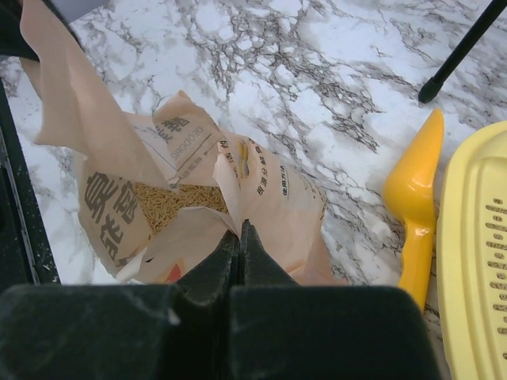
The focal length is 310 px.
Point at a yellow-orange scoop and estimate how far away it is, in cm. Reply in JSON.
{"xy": [407, 195], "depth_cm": 26.9}
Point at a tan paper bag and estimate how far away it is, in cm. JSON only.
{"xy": [169, 150], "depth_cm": 17.4}
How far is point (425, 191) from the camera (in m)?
0.261
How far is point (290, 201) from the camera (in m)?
0.200
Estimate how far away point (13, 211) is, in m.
0.403
